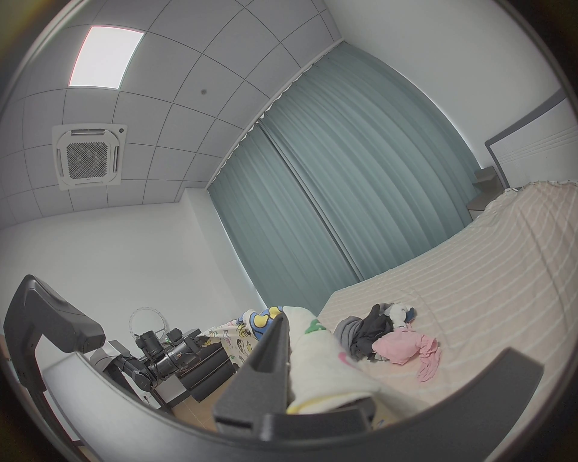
Of the spot at pixel (351,93) and the spot at pixel (164,211), the one with the larger depth is the spot at pixel (164,211).
From the viewpoint of this photo, the spot at pixel (169,178) is 6.6 ft away.
The estimated depth of the spot at pixel (176,273) from the camera is 6.5 ft.
Depth-wise, of the spot at pixel (172,233) and the spot at pixel (219,349), the nearer is the spot at pixel (219,349).
Measured in 3D, the distance from the spot at pixel (402,277) to the spot at pixel (351,93) is 6.3 ft.
The segment joining the spot at pixel (219,349) and the spot at pixel (164,211) has a length of 7.9 ft.
